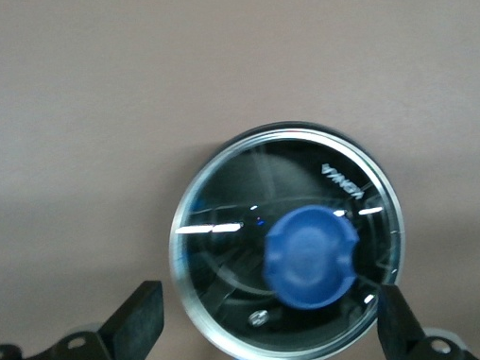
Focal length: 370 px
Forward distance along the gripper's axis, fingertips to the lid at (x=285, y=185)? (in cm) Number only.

10

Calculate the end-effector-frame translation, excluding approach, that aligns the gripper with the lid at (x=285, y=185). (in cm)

right 0; up 4

